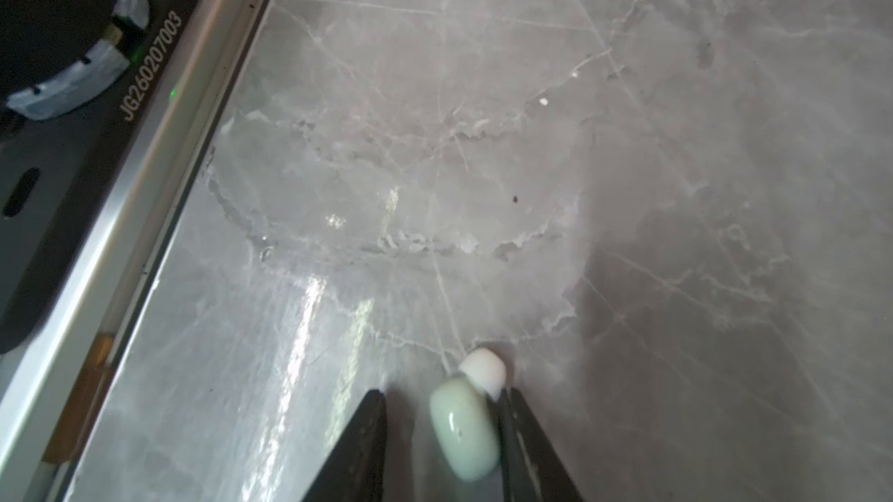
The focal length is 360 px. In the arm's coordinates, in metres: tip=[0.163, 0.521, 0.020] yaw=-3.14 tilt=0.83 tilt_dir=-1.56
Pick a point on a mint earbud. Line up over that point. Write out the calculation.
Mint earbud: at (465, 436)
Where the gripper would land: (438, 406)
Error right in the image ≈ 0.007 m
Error up in the image ≈ -0.006 m
Image right, in the arm's axes = (cos(yaw), sin(yaw)) = (cos(-3.14), sin(-3.14)) = (-1.000, -0.002)
Image up, in the arm's axes = (-sin(yaw), cos(yaw)) = (0.002, -1.000)
Move = error right · image right + error up · image up = 0.007 · (-1.000, -0.002) + (-0.006) · (0.002, -1.000) = (-0.007, 0.006) m
Target = tip + move = (0.163, 0.521) + (-0.007, 0.006) = (0.156, 0.527) m
Distance to move = √((-0.007)² + 0.006²) = 0.009 m
Lined up already (within 0.02 m)? 0.009 < 0.02, so yes
